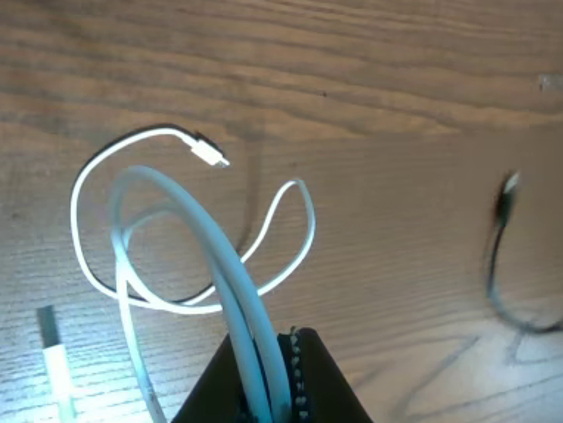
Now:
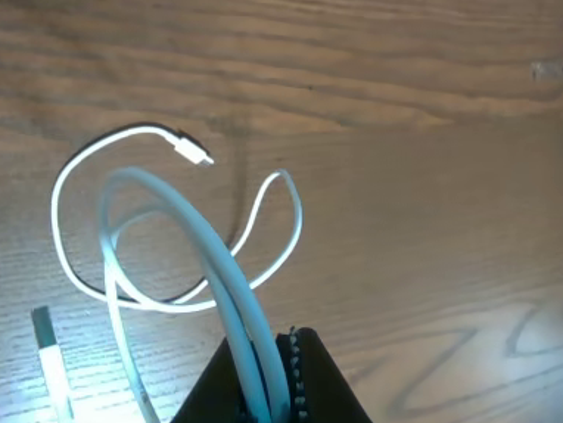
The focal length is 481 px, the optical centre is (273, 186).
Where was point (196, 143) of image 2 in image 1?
[213, 146]
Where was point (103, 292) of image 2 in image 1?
[115, 291]
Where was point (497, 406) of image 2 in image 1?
[496, 413]
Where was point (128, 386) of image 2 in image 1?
[137, 385]
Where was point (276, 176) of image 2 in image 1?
[292, 183]
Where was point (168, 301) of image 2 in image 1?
[179, 302]
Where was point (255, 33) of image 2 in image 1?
[273, 39]
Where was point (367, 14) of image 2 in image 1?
[382, 23]
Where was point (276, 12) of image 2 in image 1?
[294, 20]
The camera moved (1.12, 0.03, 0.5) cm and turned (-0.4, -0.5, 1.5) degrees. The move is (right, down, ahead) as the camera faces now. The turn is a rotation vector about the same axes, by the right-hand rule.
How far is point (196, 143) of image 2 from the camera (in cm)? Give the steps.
In image 1: (213, 146)
Lens distortion: small
Corrected for the turn = (213, 146) rotated by (0.4, 0.5, -1.5) degrees = (216, 144)
Disparity in x = 216 − 196 = 20 px
Pixels from centre = 216 − 273 = -57 px
Depth = (focal length × move right − pixels from centre × move ahead) ÷ disparity = (481 × 1.12 − (-57) × 0.5) ÷ 20 = (538.72 − (-28.5)) ÷ 20 = 567.22 ÷ 20 = 28.4 cm
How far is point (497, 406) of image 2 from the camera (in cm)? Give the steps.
In image 1: (496, 413)
Lens distortion: small
Corrected for the turn = (496, 413) rotated by (0.4, 0.5, -1.5) degrees = (506, 404)
Disparity in x = 506 − 497 = 9 px, too small to triangulate
Depth ≈ 44.0 cm
